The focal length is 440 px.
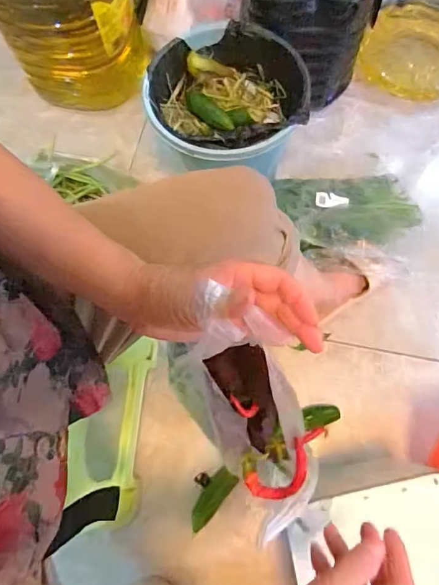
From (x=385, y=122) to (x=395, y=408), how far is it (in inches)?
23.50

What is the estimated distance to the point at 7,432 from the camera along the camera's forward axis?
0.956ft

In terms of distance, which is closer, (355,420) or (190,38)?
(190,38)

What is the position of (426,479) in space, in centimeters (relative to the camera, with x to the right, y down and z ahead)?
(24.5, 21.1, 56.1)

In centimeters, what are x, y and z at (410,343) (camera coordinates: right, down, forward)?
(33.8, 7.9, 79.9)

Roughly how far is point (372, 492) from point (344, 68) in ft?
2.392

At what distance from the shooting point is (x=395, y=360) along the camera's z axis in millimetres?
796

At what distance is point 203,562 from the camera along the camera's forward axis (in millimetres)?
737

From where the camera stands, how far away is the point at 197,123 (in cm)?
74.8

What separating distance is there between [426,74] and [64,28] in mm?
762

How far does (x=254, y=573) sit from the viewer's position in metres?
0.709

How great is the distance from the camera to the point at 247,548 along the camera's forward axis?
2.406ft

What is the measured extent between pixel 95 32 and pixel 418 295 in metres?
0.765

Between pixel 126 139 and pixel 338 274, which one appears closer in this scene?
pixel 338 274

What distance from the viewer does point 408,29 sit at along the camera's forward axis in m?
0.922

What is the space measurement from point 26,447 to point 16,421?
0.017 m

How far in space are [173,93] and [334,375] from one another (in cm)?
56.7

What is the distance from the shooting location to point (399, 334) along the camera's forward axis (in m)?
0.804

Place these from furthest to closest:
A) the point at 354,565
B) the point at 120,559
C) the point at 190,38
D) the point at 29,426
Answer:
the point at 120,559, the point at 190,38, the point at 354,565, the point at 29,426

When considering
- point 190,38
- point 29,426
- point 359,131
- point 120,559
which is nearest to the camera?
point 29,426

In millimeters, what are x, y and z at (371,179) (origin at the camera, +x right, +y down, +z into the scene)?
(290, -222, 806)

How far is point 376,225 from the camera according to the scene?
0.695 meters
